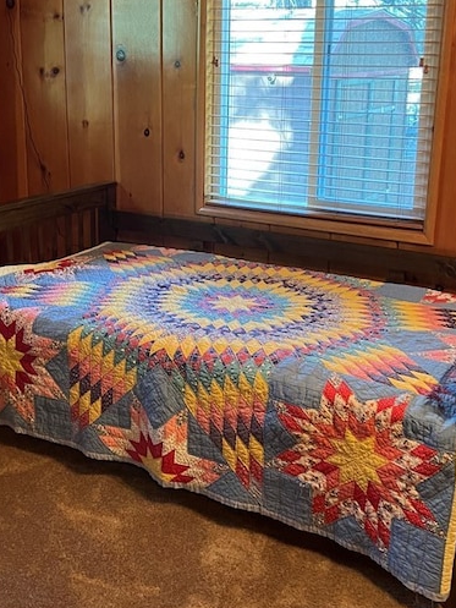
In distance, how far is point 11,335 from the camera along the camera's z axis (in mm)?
2325

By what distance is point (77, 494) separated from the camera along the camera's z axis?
86.8 inches

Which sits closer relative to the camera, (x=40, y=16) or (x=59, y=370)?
(x=59, y=370)

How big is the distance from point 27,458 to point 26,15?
1.94 meters

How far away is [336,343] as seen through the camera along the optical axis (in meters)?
2.09

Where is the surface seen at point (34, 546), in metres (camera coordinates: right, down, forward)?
(-0.51, 0.63, 1.97)

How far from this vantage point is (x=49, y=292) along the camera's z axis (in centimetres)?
249

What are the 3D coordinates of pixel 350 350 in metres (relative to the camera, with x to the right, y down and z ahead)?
(0.33, 0.12, 2.04)

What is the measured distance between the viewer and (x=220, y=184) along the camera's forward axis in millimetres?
2969

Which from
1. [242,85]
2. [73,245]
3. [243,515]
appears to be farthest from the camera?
[73,245]

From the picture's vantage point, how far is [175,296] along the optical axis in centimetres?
248

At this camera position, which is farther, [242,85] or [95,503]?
[242,85]

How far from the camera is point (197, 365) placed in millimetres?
2024

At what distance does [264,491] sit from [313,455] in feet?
0.63

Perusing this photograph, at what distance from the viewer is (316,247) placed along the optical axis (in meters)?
2.77

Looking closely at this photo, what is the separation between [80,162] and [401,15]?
152cm

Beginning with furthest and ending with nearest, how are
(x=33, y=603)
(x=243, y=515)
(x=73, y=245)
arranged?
(x=73, y=245)
(x=243, y=515)
(x=33, y=603)

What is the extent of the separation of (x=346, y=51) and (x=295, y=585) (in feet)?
5.70

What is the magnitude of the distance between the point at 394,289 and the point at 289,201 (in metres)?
0.55

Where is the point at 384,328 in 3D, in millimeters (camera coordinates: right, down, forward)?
(463, 70, 2207)

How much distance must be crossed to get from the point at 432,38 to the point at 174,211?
124 cm

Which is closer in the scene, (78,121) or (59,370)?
(59,370)

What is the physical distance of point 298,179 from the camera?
278 centimetres
